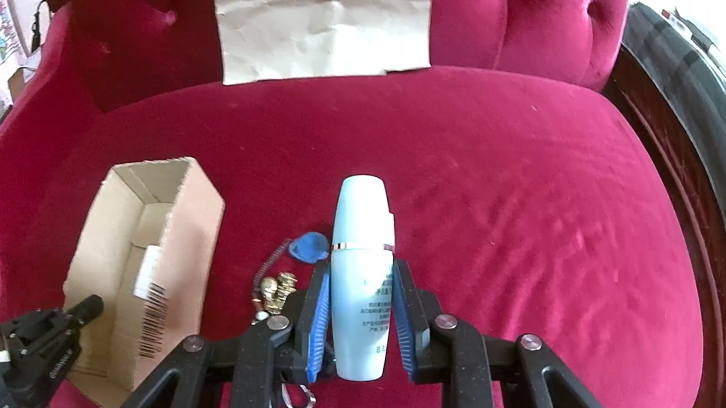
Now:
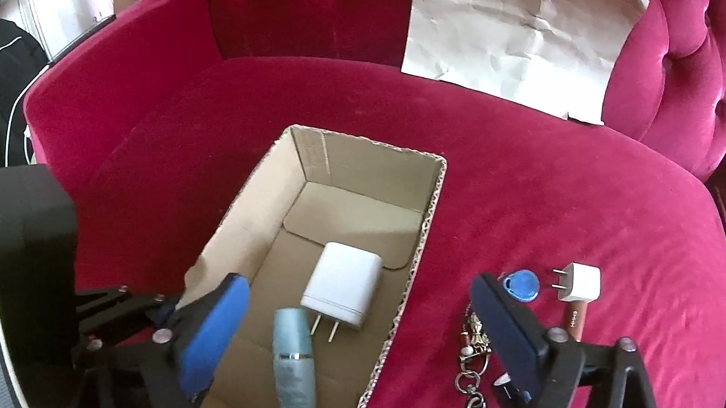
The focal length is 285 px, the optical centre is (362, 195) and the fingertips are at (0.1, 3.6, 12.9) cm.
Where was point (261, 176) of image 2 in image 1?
[98, 211]
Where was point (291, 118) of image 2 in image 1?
[138, 154]
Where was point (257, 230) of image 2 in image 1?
[109, 251]
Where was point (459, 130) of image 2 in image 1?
[259, 120]
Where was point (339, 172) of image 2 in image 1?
[155, 191]
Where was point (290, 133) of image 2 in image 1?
[114, 172]
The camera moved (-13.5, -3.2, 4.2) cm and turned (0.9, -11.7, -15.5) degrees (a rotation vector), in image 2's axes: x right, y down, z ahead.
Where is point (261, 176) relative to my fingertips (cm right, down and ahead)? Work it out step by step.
Match in image 1: (98, 211)
Lens distortion: too large to triangulate
Estimated depth ~ 18.7 cm
Right of the camera ~ -6.9 cm
Down from the camera ~ -1.3 cm
Offset = (right, down, depth) - fingertips = (-6.9, -1.3, 18.7) - (0.1, 3.6, 12.9) = (-7.0, -4.9, 5.8) cm
If I closed now, would that point be between the fingertips? no
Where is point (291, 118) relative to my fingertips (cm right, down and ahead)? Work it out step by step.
Match in image 1: (138, 154)
Lens distortion: too large to triangulate
Estimated depth ~ 32.3 cm
Right of the camera ~ -8.3 cm
Down from the camera ~ -9.1 cm
Offset = (right, down, depth) - fingertips = (-8.3, -9.1, 32.3) - (0.1, 3.6, 12.9) = (-8.4, -12.7, 19.4) cm
If I closed now, would that point be between the fingertips? no
